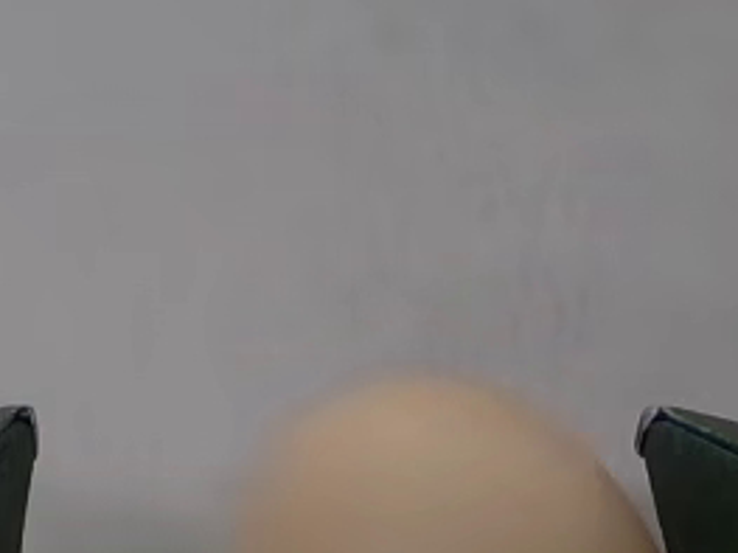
Q: Work out which of the point at (542, 144) and the point at (192, 534) is closer to the camera. Answer in a sentence.
A: I'd say the point at (192, 534).
Q: So how far away from us is the point at (310, 548) in this picture? Report lengths in inches. Tell me briefly.
A: Maybe 3.6 in.
Q: how far is it the point at (542, 144) to the point at (192, 534)
Report lengths in inches. Tell me briefly.
A: 3.0 in
Q: Can you estimate how far the point at (270, 287) is from the point at (310, 548)? Report lengths in inches. Tell me briefly.
A: roughly 2.3 in
Q: Compare the point at (397, 487) with the point at (520, 99): which one is closer to the camera? Answer in a sentence.
A: The point at (397, 487) is the nearer one.
